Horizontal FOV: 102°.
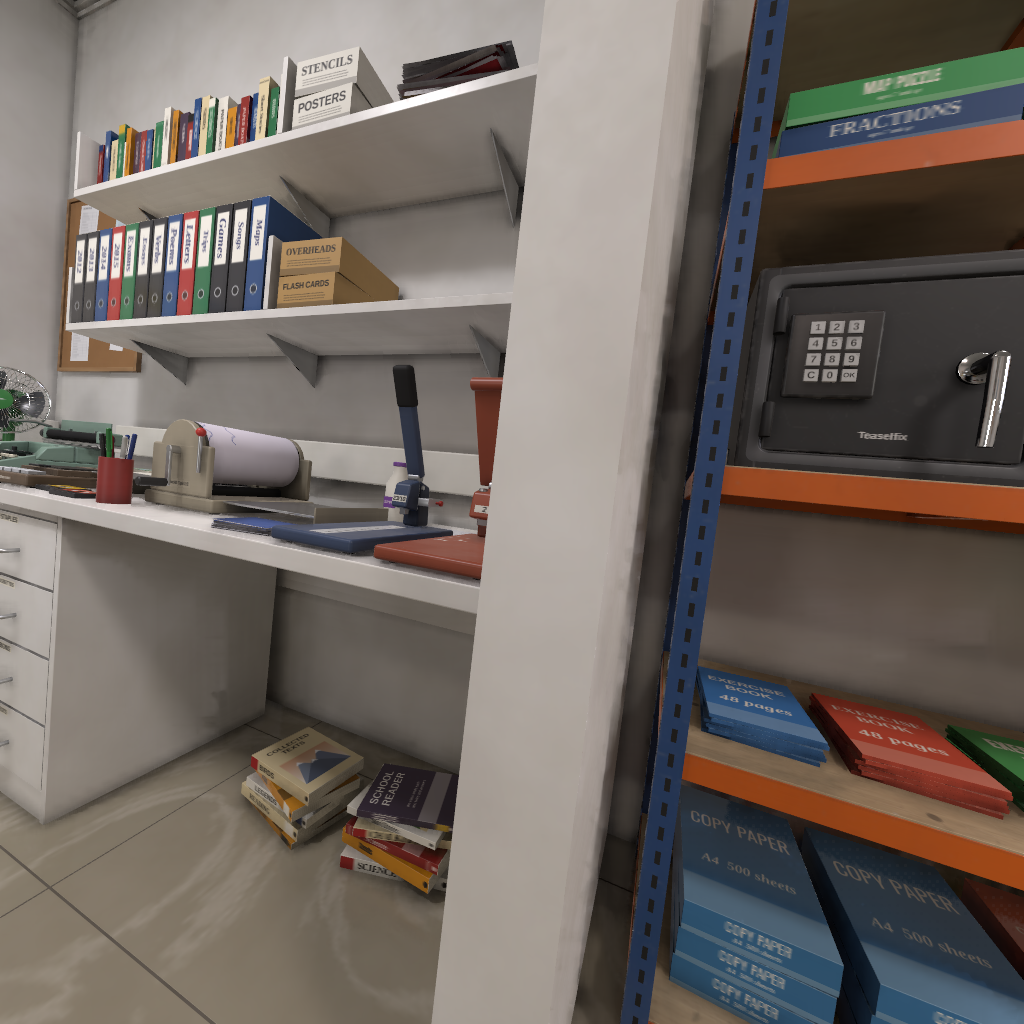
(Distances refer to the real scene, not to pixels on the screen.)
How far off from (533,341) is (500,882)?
20.83 inches

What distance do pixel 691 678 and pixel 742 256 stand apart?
0.604m

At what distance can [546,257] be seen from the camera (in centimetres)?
38.7

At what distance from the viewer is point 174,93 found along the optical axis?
1.719m

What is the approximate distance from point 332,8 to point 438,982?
8.197 ft

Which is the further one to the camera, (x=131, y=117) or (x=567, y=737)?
(x=131, y=117)

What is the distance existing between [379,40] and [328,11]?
11.21 inches

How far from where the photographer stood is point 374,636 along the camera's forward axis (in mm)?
1367

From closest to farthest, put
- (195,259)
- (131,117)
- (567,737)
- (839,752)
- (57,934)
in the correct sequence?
1. (567,737)
2. (839,752)
3. (57,934)
4. (195,259)
5. (131,117)

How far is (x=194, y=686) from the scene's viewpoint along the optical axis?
3.980 feet

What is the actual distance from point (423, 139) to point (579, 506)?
3.936 feet

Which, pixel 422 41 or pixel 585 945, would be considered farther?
pixel 422 41

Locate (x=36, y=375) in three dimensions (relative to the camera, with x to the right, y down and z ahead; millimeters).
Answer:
(-2289, -657, 1980)

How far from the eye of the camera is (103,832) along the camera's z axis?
93.7 centimetres

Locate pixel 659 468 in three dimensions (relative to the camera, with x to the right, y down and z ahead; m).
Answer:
(0.376, -0.111, 1.048)

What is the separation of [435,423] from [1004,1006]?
4.934 ft

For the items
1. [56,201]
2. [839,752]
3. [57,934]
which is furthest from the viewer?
[56,201]

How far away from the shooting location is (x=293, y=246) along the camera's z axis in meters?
1.109

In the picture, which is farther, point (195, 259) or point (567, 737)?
point (195, 259)

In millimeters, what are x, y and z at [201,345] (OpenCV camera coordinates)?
(-1124, -603, 1489)

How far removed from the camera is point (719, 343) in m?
0.586

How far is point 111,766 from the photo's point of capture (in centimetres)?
104.5

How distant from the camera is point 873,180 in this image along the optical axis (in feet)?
1.880
